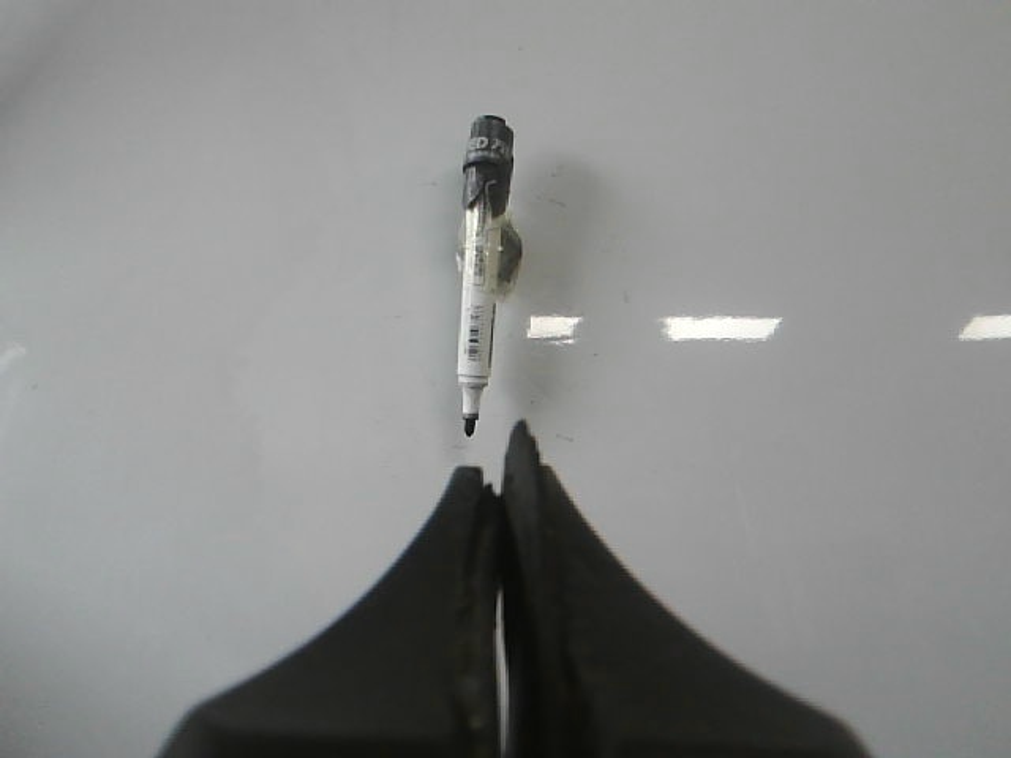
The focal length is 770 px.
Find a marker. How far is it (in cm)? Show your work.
Position in the image: (490, 240)
Endpoints: (486, 385), (494, 118)
Size in pixels = sqrt((494 - 486)^2 + (385 - 118)^2) = 267 px
True size ≈ 10.9 cm
Distance = focal length * true size / size in pixels = 770 * 10.9 / 267 = 31.4 cm
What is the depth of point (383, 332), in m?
0.351
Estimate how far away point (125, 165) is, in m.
0.350
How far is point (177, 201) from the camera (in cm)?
35.0
